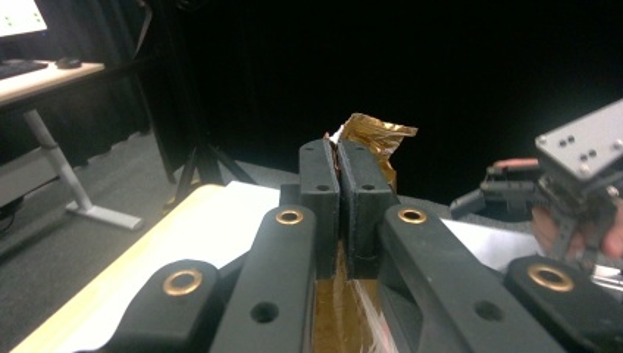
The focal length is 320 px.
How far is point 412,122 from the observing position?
3.703 ft

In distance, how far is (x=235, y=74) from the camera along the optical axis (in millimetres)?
1400

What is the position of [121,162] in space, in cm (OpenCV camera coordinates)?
(-127.1, -9.6, 211.6)

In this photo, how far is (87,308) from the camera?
395 mm

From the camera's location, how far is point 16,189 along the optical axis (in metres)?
1.344

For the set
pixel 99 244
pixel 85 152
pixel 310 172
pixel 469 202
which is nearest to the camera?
pixel 310 172

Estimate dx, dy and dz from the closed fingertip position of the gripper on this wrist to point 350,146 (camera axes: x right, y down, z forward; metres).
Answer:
(0.009, -0.006, 0.004)

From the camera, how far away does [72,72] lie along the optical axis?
1049 millimetres

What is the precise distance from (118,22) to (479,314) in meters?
2.684

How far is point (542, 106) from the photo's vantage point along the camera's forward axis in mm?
921

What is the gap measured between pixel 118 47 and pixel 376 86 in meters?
1.949

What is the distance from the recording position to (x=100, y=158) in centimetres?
219.4

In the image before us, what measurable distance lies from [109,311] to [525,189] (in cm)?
47.9

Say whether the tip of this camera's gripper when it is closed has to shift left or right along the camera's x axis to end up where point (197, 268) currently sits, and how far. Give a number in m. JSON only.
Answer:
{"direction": "left", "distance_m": 0.026}

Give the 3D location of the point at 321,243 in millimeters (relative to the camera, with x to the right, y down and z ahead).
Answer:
(3, 18, 87)

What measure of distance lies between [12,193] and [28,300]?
1.488ft

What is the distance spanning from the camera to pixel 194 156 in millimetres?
1480

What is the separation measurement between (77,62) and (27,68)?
0.160m

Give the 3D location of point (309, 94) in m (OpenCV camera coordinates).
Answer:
(-0.010, -0.328, 1.280)

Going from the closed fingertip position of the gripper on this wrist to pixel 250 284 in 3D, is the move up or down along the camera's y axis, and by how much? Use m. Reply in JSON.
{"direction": "down", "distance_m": 0.023}

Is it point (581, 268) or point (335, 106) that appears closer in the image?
point (581, 268)

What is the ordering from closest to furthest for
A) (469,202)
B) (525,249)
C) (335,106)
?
(469,202) → (525,249) → (335,106)

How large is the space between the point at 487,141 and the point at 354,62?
0.519 meters

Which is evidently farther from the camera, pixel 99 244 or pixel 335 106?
pixel 99 244

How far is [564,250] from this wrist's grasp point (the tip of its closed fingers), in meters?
0.282

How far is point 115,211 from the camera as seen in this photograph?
1653 mm

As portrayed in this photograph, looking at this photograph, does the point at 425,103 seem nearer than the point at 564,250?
No
